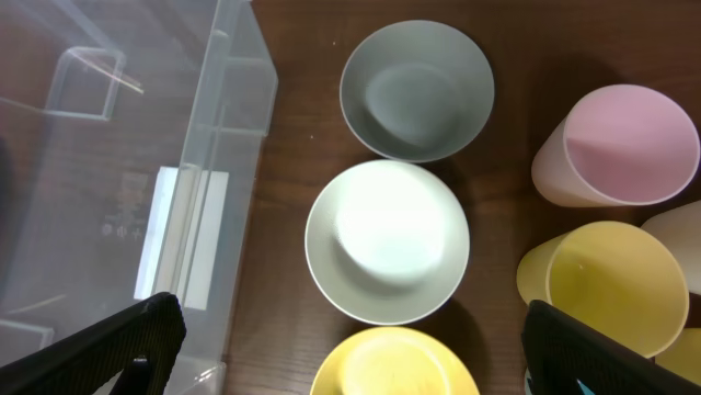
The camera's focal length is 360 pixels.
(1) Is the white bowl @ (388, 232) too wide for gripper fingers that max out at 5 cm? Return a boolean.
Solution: true
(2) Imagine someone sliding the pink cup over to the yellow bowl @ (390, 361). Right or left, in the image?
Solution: left
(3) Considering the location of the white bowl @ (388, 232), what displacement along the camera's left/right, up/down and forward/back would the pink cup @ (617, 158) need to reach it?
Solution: 17.2 cm left, then 5.9 cm down, then 3.2 cm forward
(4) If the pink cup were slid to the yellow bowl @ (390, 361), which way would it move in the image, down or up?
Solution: down
